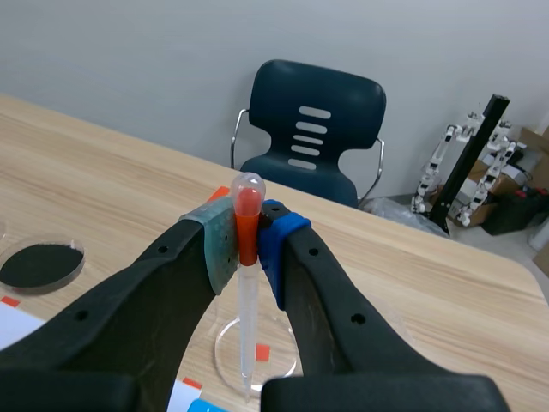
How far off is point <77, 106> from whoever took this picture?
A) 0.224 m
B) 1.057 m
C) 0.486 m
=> B
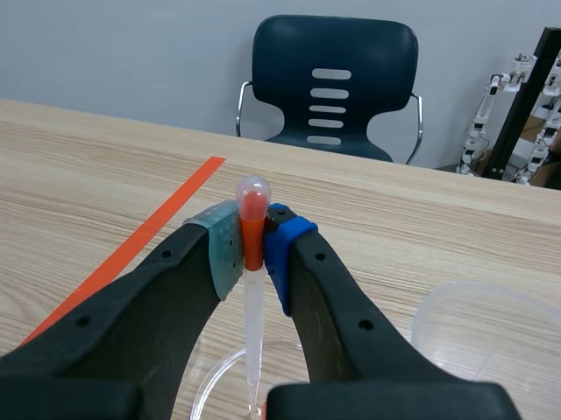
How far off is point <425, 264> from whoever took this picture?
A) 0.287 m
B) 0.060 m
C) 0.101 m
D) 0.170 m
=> A
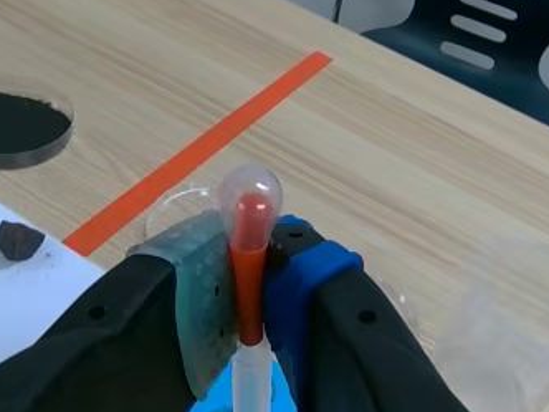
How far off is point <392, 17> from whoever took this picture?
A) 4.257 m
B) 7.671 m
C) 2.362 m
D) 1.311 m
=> D
